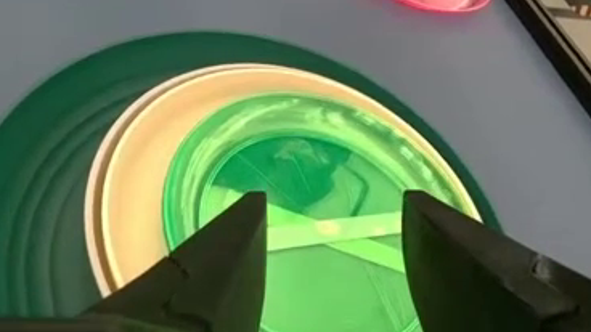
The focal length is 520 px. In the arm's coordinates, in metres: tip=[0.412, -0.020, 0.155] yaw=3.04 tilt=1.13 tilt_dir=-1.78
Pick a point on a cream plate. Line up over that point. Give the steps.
Cream plate: at (127, 174)
Where the gripper would land: below the picture
Error right in the picture: about -0.056 m
Error up in the picture: about 0.078 m
Picture right, in the arm's axes = (cos(yaw), sin(yaw)) = (cos(3.04), sin(3.04)) = (-0.995, 0.101)
Picture up, in the arm's axes = (-sin(yaw), cos(yaw)) = (-0.101, -0.995)
Move = error right * picture right + error up * picture up = -0.056 * (-0.995, 0.101) + 0.078 * (-0.101, -0.995) = (0.048, -0.083) m
New position = tip + move = (0.412, -0.020) + (0.048, -0.083) = (0.460, -0.103) m
Distance to move = sqrt(0.048^2 + (-0.083)^2) = 0.096 m
Lined up already (within 0.02 m)? 0.096 >= 0.02, so no
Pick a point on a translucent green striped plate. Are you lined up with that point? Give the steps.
Translucent green striped plate: at (296, 238)
Where the gripper would land: below the picture
Error right in the picture: about 0.023 m
Error up in the picture: about 0.067 m
Picture right, in the arm's axes = (cos(yaw), sin(yaw)) = (cos(3.04), sin(3.04)) = (-0.995, 0.101)
Picture up, in the arm's axes = (-sin(yaw), cos(yaw)) = (-0.101, -0.995)
Move = error right * picture right + error up * picture up = 0.023 * (-0.995, 0.101) + 0.067 * (-0.101, -0.995) = (-0.030, -0.064) m
New position = tip + move = (0.412, -0.020) + (-0.030, -0.064) = (0.382, -0.084) m
Distance to move = sqrt((-0.030)^2 + (-0.064)^2) = 0.071 m
Lined up (within 0.02 m)? 0.071 >= 0.02, so no
